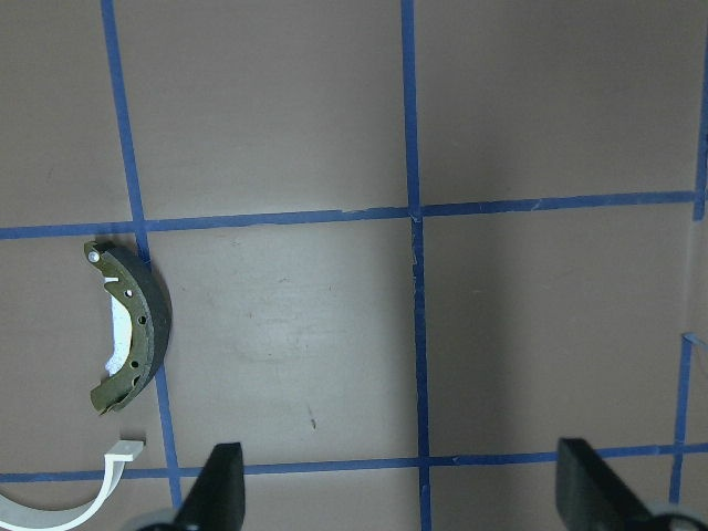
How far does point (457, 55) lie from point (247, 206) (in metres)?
0.214

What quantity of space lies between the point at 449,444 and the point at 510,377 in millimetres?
86

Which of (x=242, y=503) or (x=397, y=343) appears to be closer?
(x=242, y=503)

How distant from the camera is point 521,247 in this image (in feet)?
1.470

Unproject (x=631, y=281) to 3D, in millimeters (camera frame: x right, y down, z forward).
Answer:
(242, 12, 453)

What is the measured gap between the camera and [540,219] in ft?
1.453

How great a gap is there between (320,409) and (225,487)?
0.364 meters

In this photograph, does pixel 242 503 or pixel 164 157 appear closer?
pixel 242 503

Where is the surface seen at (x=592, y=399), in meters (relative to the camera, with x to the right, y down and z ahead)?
(0.218, 0.123, 0.476)

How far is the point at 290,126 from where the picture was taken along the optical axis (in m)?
0.429

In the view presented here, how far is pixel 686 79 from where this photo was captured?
0.418 m

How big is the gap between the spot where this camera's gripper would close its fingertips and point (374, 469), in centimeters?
36.0

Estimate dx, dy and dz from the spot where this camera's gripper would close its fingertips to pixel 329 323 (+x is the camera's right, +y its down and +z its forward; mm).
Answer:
(-38, -7, 304)

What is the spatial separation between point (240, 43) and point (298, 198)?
132mm

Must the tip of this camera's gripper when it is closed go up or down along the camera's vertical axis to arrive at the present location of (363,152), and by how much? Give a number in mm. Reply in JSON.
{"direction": "up", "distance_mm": 155}

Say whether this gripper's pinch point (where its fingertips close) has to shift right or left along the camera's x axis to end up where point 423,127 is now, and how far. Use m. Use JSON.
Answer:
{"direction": "right", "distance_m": 0.043}

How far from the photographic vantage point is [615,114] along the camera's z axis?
1.393 feet

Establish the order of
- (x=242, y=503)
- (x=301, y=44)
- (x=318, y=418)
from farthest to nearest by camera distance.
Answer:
(x=318, y=418) > (x=301, y=44) > (x=242, y=503)

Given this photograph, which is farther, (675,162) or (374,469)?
(374,469)

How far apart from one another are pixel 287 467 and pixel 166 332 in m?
0.173

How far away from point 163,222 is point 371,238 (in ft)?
0.596

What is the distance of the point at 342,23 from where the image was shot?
412 millimetres

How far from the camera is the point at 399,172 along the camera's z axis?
43.6 centimetres

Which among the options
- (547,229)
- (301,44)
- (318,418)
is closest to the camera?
(301,44)

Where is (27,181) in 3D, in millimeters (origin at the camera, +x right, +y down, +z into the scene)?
(-285, -74, 442)

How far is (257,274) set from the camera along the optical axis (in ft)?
1.494

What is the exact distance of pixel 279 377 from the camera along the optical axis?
47.5 cm
